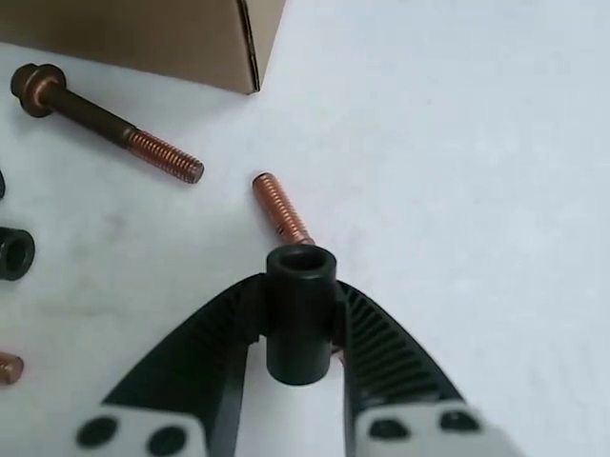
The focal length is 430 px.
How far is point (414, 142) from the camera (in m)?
0.168
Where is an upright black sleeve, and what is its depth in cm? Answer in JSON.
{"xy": [301, 319], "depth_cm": 12.0}
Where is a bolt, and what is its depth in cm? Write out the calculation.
Location: (281, 208)
Endpoints: (269, 219), (293, 205)
Apparent size = √((293 − 269)² + (219 − 205)²) = 28 px
Actual size ≈ 1.0 cm
Distance from the camera = focal length × actual size / apparent size = 430 × 1.0 / 28 = 15.4 cm
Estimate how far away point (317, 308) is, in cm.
12.0
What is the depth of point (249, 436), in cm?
14.3
